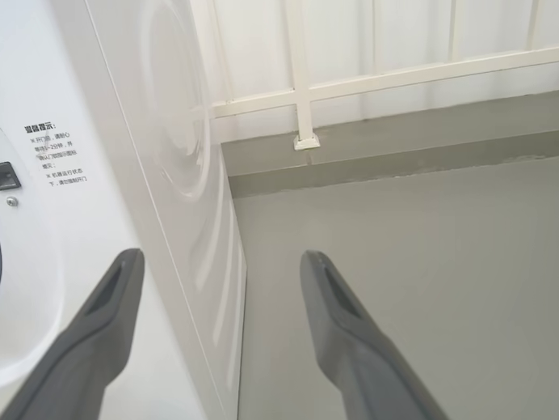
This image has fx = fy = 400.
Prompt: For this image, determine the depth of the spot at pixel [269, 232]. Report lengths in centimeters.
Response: Maybe 101.1 cm.

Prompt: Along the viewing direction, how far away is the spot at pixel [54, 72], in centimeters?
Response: It's about 22.8 cm away.

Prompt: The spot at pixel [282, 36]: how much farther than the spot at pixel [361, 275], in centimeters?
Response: 30.7 cm, approximately.

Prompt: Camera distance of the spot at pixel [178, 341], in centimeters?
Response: I'd estimate 35.4 cm.

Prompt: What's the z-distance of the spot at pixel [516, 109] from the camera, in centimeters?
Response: Its depth is about 124.2 cm.

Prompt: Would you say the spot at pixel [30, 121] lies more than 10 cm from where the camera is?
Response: Yes

